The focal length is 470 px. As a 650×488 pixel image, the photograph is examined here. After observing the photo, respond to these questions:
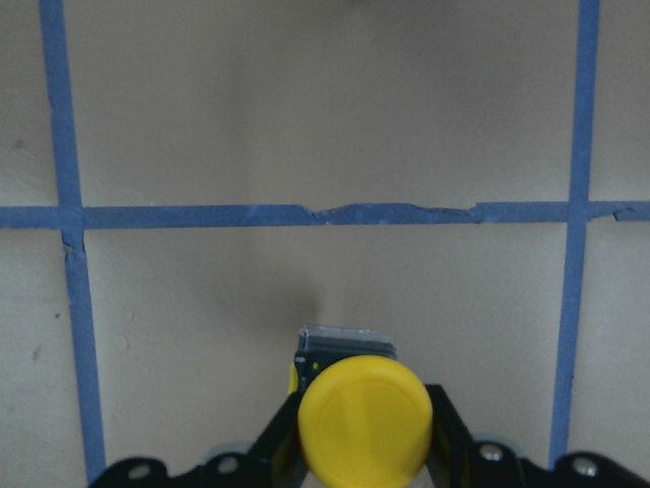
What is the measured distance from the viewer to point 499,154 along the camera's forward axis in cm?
21.9

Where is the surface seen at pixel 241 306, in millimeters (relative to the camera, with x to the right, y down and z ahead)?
(-43, 31, 222)

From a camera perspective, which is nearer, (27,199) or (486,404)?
(27,199)

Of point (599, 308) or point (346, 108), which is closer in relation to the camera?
point (346, 108)

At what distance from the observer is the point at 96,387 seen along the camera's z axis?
0.224m

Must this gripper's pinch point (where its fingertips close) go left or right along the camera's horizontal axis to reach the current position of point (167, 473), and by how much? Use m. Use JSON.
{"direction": "left", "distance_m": 0.047}

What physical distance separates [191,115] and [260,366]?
121 millimetres

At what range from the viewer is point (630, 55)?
21.5 cm

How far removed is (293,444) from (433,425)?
41 millimetres

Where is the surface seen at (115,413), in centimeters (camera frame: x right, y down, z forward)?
(-10.4, 8.3, 22.7)

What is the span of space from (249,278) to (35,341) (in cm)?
10.4

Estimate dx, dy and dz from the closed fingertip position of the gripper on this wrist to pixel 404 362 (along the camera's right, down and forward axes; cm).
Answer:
(2.6, 0.0, 7.3)

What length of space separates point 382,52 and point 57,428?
0.234 metres

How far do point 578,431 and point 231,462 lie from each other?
21.0cm

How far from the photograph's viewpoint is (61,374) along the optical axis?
222 millimetres

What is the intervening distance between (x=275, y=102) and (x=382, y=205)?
67 mm

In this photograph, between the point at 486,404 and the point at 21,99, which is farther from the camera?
the point at 486,404

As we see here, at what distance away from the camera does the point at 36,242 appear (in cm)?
21.1

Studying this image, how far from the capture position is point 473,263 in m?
0.227

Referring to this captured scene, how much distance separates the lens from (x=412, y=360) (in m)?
0.233

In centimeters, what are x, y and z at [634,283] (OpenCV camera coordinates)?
(15.2, 2.1, 23.4)

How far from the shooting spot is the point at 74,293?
216 millimetres

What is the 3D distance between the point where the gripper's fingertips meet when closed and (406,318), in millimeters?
77

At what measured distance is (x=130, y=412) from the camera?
0.227m

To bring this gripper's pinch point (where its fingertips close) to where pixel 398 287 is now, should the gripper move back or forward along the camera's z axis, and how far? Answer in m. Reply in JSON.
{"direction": "forward", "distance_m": 0.067}
